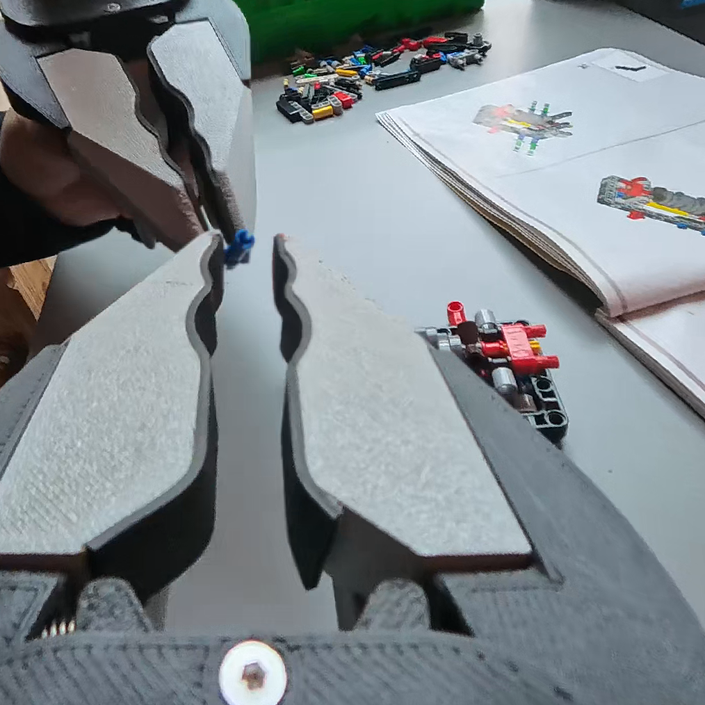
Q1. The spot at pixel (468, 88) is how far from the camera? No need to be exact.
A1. About 18 inches from the camera.

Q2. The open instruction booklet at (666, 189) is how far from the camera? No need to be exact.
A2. About 13 inches from the camera.

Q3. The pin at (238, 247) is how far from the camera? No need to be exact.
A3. About 6 inches from the camera.

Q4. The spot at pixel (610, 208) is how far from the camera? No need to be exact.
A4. About 12 inches from the camera.

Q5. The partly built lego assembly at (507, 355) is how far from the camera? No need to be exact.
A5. About 9 inches from the camera.

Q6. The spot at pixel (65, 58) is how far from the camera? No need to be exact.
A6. About 7 inches from the camera.

